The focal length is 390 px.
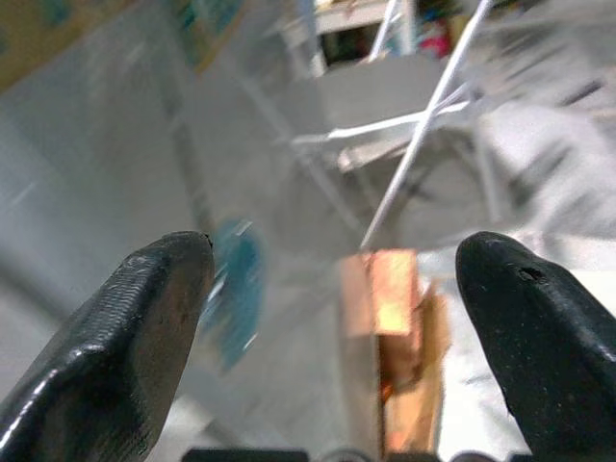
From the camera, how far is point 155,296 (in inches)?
2.67

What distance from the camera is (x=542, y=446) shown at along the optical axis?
69 mm

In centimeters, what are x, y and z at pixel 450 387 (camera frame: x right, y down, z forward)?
(28.2, 32.2, 79.8)

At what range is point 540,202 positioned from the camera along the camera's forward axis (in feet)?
3.458

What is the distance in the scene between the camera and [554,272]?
0.072m

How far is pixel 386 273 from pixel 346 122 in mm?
333

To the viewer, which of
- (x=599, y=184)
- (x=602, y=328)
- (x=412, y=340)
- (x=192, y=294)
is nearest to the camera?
(x=602, y=328)

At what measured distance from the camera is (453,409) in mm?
769

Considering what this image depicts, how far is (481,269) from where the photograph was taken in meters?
0.090

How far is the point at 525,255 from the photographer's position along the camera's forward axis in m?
0.082

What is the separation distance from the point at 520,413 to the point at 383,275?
72.8cm

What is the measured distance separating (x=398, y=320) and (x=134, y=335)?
2.305 feet

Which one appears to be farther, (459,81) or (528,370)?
(459,81)

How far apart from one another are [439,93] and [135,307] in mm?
811

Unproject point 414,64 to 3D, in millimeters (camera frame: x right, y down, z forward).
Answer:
(252, -406, 967)

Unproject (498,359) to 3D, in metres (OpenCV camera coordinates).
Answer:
(0.039, 0.027, 0.081)

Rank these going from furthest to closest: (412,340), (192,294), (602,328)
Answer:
(412,340) → (192,294) → (602,328)

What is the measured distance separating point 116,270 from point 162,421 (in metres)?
0.030

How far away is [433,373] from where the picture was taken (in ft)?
2.574

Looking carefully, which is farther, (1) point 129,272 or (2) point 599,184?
(2) point 599,184

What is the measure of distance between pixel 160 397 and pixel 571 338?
0.072 metres

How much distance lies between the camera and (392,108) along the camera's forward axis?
0.848m

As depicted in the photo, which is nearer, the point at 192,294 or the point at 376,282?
the point at 192,294
